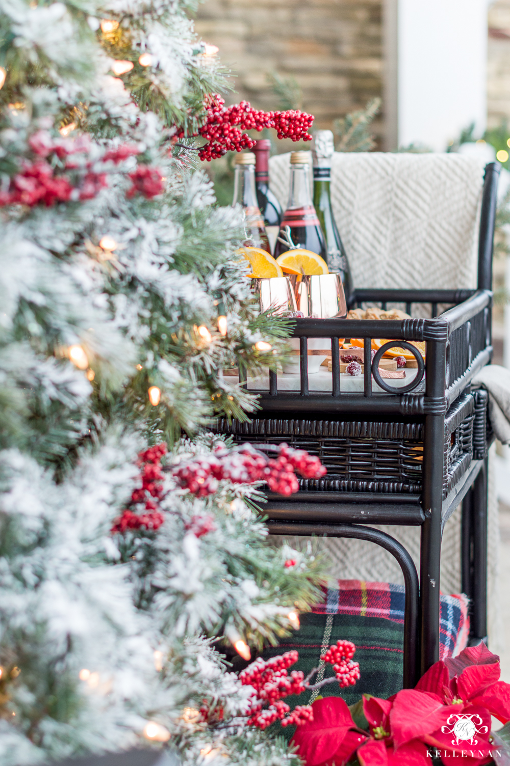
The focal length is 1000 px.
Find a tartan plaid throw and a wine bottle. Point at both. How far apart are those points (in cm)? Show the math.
Tartan plaid throw: at (368, 635), depth ~ 171.1 cm
Wine bottle: at (326, 208), depth ~ 190.4 cm
Difference across the image ~ 76.7 cm
Depth difference = 190.4 - 171.1 = 19.3 cm
Total distance = sqrt(difference across the image**2 + depth difference**2) = sqrt(76.7**2 + 19.3**2) = 79.1 cm
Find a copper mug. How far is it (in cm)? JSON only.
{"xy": [321, 296], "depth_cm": 146.6}
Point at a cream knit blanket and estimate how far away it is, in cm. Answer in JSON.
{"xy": [407, 252], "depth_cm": 201.4}
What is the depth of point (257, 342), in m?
1.261
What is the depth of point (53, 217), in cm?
106.5
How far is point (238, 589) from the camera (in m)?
1.175
